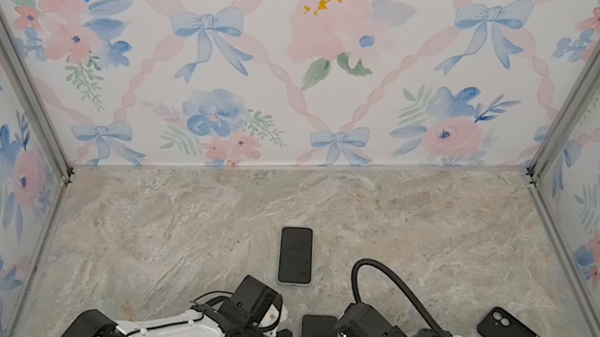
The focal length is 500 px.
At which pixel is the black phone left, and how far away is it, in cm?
(295, 246), 107.7 cm
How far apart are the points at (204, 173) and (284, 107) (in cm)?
26.2
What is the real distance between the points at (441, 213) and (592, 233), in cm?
31.4
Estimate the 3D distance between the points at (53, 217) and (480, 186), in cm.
104.0
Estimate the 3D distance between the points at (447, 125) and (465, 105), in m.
0.066
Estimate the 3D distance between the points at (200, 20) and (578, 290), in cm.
95.9
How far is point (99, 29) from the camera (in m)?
0.981
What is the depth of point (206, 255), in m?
1.075
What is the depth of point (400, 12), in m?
0.960
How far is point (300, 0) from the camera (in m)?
0.947
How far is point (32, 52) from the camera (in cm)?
101.9
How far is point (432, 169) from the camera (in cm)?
125.2
